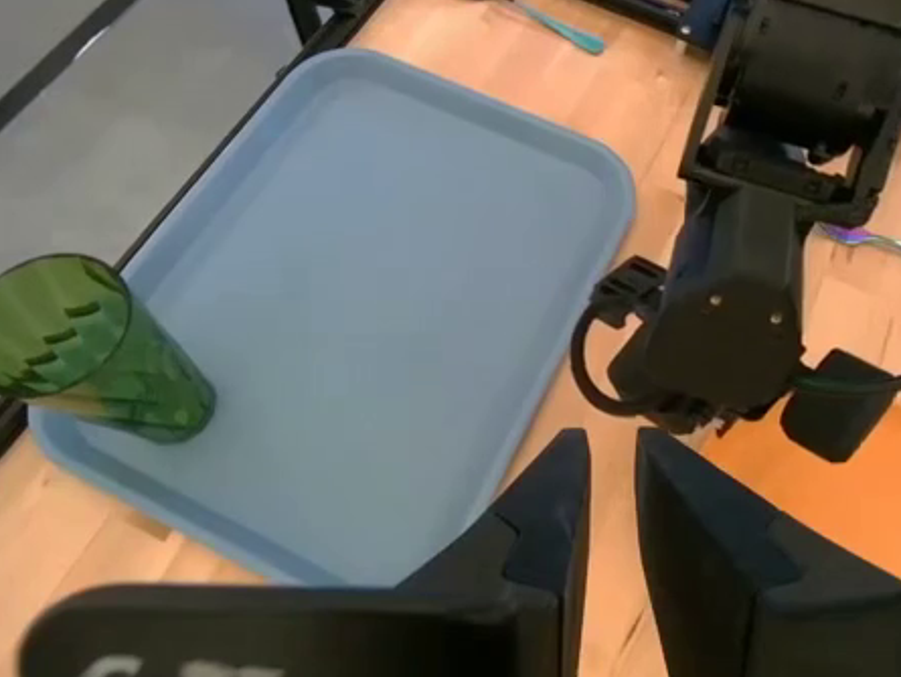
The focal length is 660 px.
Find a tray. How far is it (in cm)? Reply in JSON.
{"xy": [365, 270], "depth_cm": 56.5}
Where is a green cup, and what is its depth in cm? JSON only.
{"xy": [67, 349], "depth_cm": 41.7}
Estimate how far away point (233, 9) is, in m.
1.86
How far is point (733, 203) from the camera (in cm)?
26.5
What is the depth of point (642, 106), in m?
0.66
